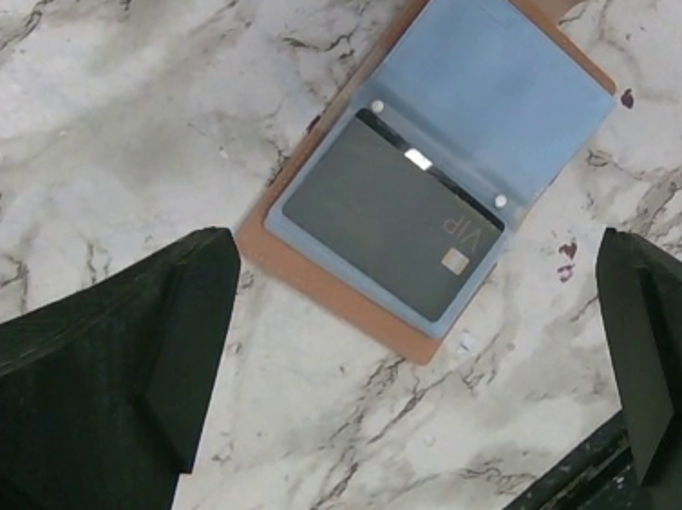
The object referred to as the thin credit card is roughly 8.4 cm long.
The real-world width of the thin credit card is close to 5.3 cm.
